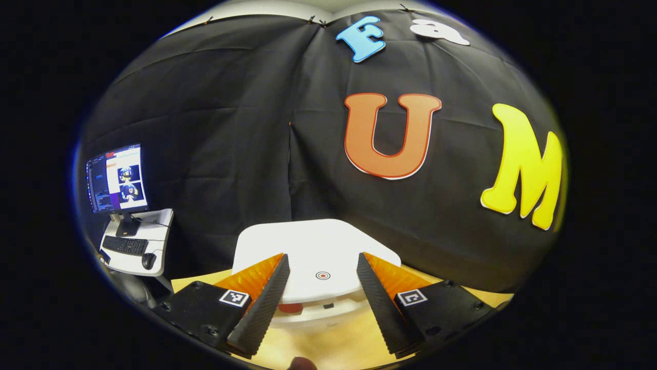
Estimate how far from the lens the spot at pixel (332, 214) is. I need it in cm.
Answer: Looks like 63.4 cm.
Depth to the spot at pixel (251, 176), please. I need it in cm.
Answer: About 66.6 cm.
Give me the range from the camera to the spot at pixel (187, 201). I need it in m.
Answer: I'd say 0.562 m.
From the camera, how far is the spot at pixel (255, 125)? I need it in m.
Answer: The spot at pixel (255, 125) sits about 0.593 m away.
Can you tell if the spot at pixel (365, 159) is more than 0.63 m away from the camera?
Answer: Nope
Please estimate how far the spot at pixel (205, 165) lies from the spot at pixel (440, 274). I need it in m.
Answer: ~1.015 m
